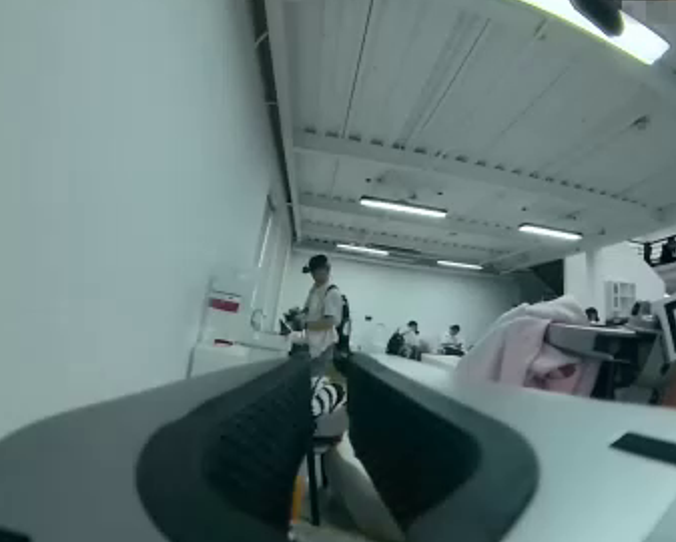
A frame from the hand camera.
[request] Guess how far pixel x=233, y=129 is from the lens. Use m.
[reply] 1.61 meters
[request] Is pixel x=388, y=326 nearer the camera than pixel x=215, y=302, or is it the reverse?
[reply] Pixel x=215, y=302
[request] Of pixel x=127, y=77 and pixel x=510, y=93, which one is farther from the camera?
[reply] Pixel x=510, y=93
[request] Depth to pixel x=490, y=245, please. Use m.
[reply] 4.88 meters
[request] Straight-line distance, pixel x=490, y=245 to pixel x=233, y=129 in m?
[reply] 4.62 meters
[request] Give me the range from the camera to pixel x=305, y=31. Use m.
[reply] 1.57 meters
